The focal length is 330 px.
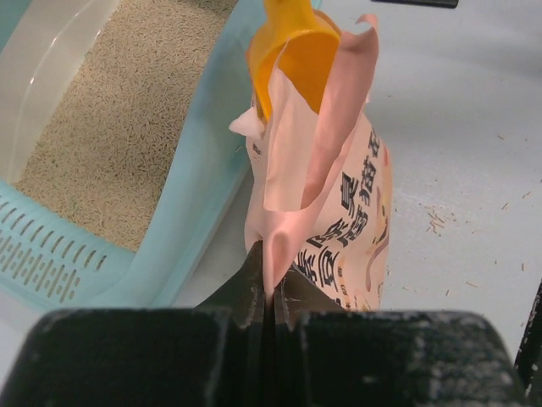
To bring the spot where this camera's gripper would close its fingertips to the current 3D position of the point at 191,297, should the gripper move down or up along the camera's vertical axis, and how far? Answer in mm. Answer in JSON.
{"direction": "down", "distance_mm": 90}

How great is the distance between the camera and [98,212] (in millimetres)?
419

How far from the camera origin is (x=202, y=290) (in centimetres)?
39.1

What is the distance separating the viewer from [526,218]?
0.352 m

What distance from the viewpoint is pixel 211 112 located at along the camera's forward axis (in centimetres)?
26.8

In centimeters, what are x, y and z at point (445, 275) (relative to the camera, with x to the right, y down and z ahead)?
(18.6, 7.5, 35.5)

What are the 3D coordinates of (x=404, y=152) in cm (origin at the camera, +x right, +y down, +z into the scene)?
(15.1, -6.2, 38.1)

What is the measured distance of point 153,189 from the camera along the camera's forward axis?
1.354ft

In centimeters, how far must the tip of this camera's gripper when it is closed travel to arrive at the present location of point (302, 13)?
11.6

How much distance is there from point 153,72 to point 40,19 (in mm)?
138

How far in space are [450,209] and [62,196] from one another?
478mm

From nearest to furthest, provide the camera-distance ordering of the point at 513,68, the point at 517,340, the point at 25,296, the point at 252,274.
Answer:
the point at 252,274 → the point at 25,296 → the point at 517,340 → the point at 513,68

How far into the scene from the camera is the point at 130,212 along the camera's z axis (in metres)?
0.413

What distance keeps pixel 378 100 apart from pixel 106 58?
37.1 cm

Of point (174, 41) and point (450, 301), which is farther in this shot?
point (174, 41)

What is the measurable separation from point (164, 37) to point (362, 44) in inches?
16.60

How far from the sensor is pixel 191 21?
1.458 ft

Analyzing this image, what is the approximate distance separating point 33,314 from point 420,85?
0.559 m

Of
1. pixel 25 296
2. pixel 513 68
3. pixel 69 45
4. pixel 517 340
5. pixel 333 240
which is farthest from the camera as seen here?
pixel 69 45

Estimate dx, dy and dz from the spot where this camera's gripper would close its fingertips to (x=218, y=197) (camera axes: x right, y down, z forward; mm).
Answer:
(-49, -25, 159)

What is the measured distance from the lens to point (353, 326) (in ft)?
0.112

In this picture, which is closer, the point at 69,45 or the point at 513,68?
the point at 513,68

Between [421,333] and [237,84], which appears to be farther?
[237,84]

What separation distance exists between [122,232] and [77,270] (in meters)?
0.106

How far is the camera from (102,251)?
31.7cm

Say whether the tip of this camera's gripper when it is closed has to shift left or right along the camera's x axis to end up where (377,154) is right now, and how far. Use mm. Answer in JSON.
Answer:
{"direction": "right", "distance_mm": 68}

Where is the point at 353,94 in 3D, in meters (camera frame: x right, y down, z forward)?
(0.025, -0.035, 0.105)
